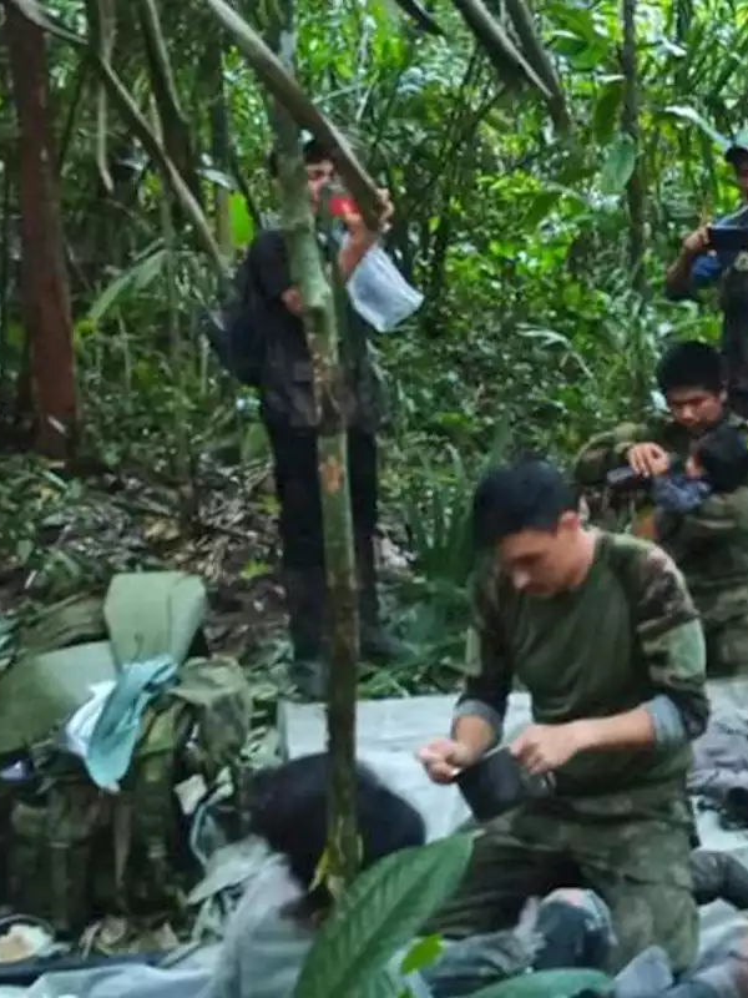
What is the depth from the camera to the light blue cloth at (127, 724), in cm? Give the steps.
Opposite edges: (162, 655), (96, 786)
Real size across the line of sight ≈ 32.8 cm
Size in the image = √((162 − 96)² + (786 − 655)²) = 147 px
Focal length ≈ 1640 px
Distance from the camera = focal length × real size / size in the image = 1640 × 32.8 / 147 = 365.9 cm
